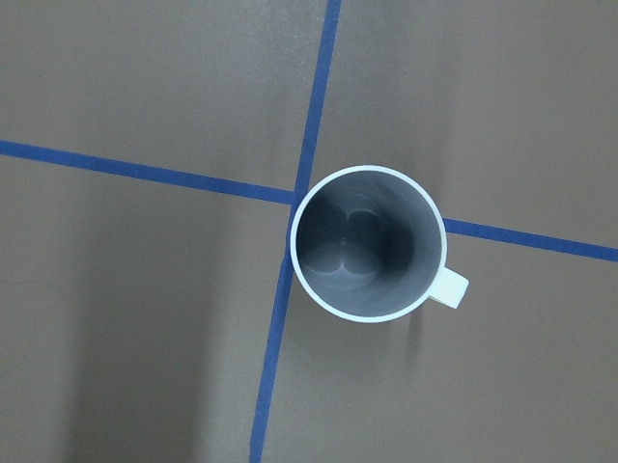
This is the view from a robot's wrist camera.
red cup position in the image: not in frame
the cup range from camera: 12.7 inches
